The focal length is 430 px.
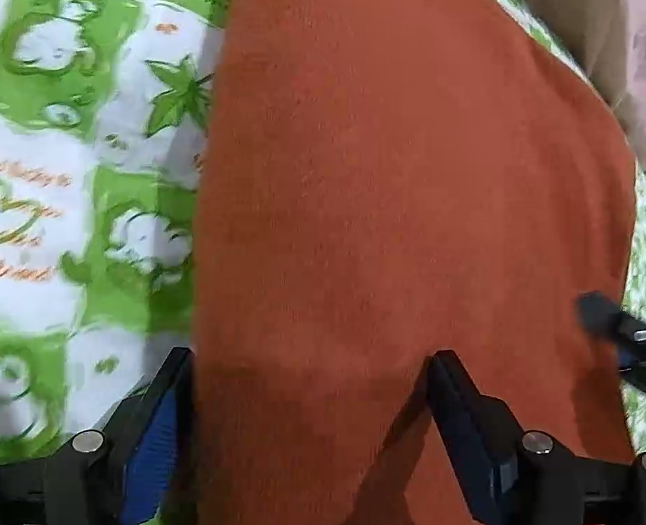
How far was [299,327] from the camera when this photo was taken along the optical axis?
107 millimetres

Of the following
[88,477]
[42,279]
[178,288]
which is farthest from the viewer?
[178,288]

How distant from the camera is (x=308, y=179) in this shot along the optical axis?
11.1 centimetres

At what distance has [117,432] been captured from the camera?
7.6cm

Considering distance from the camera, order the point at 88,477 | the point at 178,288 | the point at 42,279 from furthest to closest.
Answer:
the point at 178,288, the point at 42,279, the point at 88,477

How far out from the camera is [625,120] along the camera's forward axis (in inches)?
16.17

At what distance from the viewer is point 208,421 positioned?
0.099 metres

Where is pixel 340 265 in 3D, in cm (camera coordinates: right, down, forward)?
(0.5, 0.1, 11.4)

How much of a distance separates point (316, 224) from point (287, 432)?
0.175 ft

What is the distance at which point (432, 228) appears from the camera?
139mm

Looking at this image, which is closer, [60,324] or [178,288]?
[60,324]

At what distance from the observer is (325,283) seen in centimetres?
11.2

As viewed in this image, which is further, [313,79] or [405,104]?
[405,104]

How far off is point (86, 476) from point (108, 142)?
0.078 m

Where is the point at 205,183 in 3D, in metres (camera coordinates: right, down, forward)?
(-0.029, -0.020, 0.105)

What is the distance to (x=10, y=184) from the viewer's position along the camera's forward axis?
81 mm

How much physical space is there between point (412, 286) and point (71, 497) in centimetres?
10.6

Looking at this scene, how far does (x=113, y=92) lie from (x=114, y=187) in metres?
0.026

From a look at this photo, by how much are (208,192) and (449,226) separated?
0.083 m

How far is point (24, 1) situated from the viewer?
0.079m

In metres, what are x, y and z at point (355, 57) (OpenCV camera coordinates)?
(0.010, -0.063, 0.124)

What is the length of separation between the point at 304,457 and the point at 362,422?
20 millimetres

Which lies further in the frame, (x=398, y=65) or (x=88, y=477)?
(x=398, y=65)
